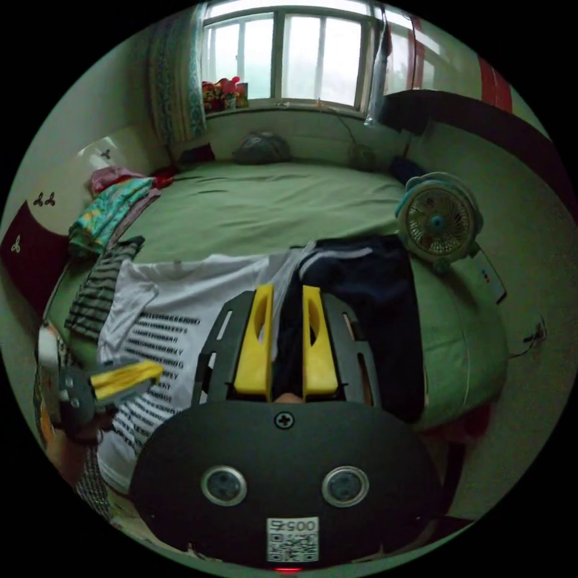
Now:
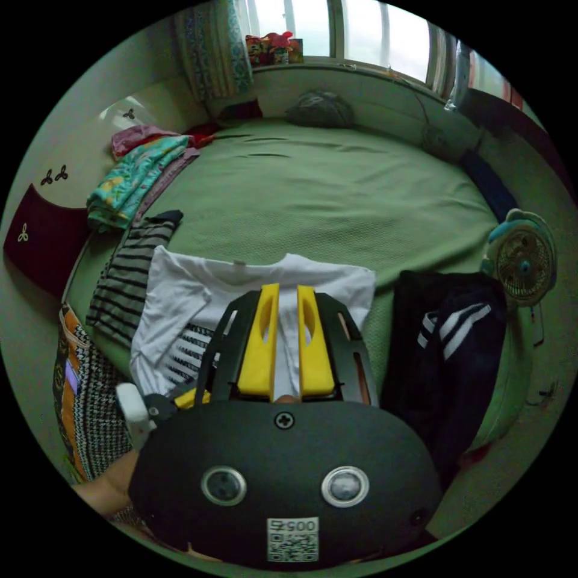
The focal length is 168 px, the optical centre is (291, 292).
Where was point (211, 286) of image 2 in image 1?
[159, 282]
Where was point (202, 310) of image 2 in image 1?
[152, 301]
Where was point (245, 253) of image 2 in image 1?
[184, 257]
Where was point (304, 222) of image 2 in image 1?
[229, 234]
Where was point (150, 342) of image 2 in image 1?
[114, 332]
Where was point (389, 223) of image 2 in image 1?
[298, 223]
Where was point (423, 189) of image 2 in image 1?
[340, 196]
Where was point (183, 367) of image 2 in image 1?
[136, 346]
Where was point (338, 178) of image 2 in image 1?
[262, 201]
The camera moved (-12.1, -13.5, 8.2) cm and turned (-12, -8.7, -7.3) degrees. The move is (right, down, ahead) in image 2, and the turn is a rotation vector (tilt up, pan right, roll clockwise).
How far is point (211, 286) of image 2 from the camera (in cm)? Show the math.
Match in image 1: (159, 282)
Lens distortion: too large to triangulate
Estimated depth ~ 32.4 cm
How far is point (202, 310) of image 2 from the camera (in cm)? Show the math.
Match in image 1: (152, 301)
Lens distortion: too large to triangulate
Estimated depth ~ 31.2 cm
